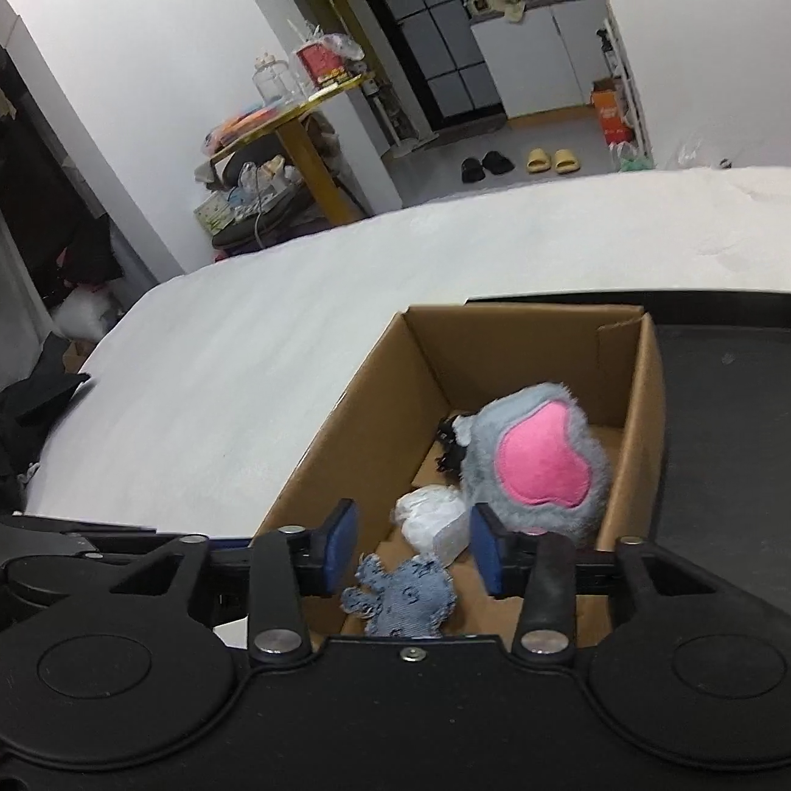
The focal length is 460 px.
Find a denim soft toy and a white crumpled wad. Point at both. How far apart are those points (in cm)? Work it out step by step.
Denim soft toy: pixel (407, 600), depth ≈ 20.5 cm
White crumpled wad: pixel (431, 524), depth ≈ 22.6 cm
Gap in the image plane ≈ 3.6 cm
Depth gap = 22.6 − 20.5 = 2.1 cm
Straight-line distance = √(gap in the image plane² + depth gap²) = √(3.6² + 2.1²) = 4.2 cm
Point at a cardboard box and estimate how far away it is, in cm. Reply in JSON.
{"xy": [334, 439], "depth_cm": 22.3}
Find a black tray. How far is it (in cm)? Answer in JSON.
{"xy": [766, 390], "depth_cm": 21.8}
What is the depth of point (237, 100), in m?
1.344
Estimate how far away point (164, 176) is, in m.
1.271
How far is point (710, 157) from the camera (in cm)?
97.8
